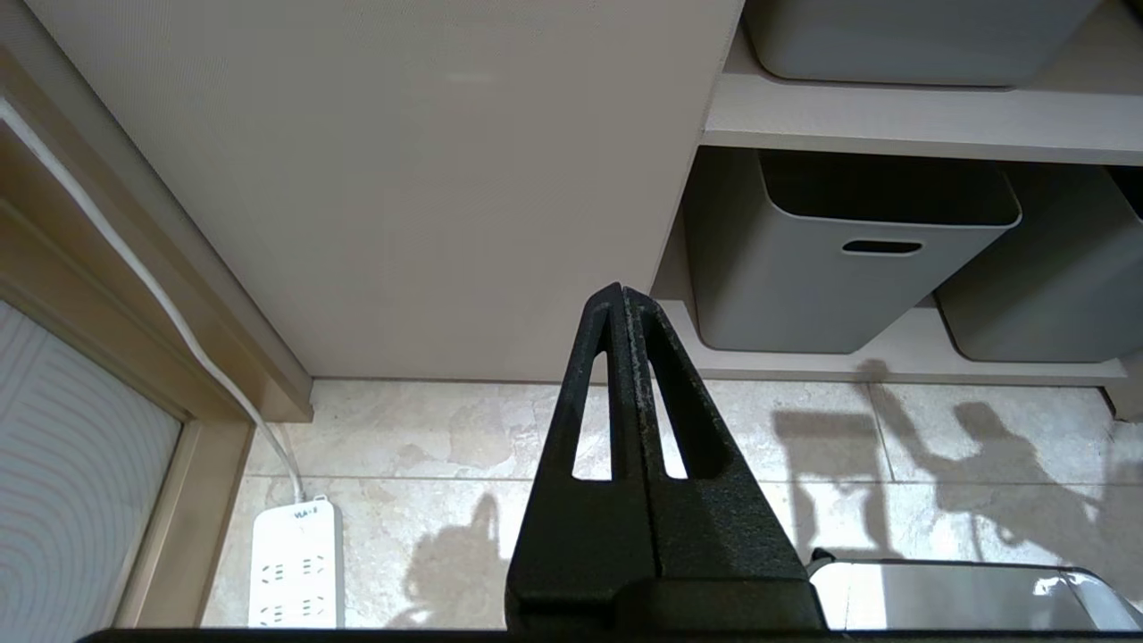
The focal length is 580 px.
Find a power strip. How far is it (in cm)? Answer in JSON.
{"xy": [296, 572], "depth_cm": 67.3}
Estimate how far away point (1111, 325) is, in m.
0.725
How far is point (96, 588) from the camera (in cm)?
54.1
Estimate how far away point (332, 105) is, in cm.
39.7
